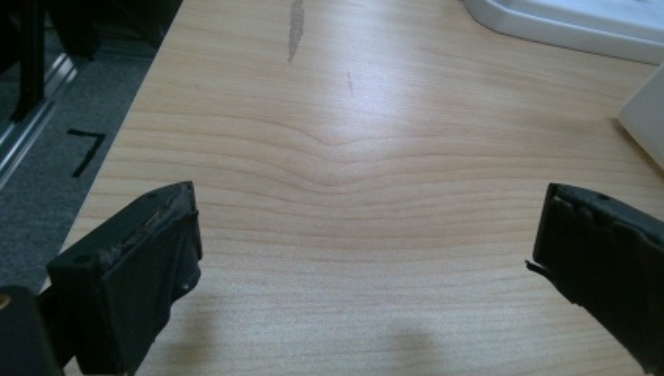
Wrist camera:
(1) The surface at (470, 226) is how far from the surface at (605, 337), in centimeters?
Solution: 7.7 cm
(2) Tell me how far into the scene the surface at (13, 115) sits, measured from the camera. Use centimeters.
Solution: 100.1 cm
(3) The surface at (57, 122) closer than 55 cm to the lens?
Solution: Nope
